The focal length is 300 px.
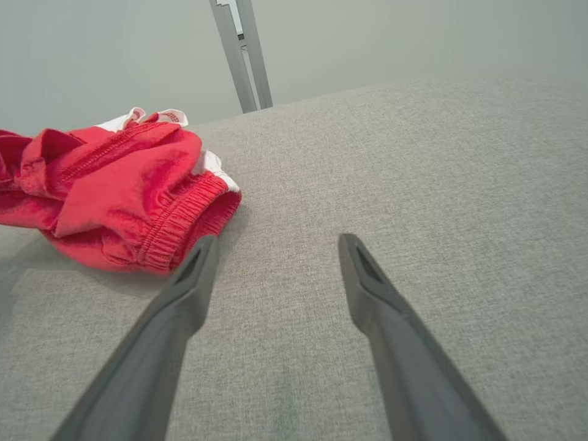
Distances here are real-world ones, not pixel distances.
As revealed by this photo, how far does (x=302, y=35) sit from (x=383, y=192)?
552 mm

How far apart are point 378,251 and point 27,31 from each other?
0.819 metres

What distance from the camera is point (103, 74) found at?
635 millimetres

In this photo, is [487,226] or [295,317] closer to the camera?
[295,317]

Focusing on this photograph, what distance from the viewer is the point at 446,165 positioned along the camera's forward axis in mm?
257

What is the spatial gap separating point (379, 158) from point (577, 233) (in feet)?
0.470

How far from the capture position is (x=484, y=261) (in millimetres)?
191

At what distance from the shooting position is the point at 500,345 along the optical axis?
0.160 m

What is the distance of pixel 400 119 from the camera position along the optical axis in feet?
1.060

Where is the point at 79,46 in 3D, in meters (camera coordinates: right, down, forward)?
(-0.457, -0.374, 0.593)

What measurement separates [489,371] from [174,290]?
0.157m

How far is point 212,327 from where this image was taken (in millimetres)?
182

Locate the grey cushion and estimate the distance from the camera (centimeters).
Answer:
[457,184], 24.0 centimeters

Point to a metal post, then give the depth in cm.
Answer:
(242, 56), 65.8 cm

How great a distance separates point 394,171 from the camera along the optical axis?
26.1cm

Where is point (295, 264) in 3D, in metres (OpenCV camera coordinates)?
(0.001, 0.030, 0.206)

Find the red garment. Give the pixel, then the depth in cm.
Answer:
[109,190], 18.1 cm

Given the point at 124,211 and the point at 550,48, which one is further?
the point at 550,48

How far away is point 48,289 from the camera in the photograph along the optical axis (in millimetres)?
220

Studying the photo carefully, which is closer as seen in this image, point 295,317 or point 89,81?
point 295,317
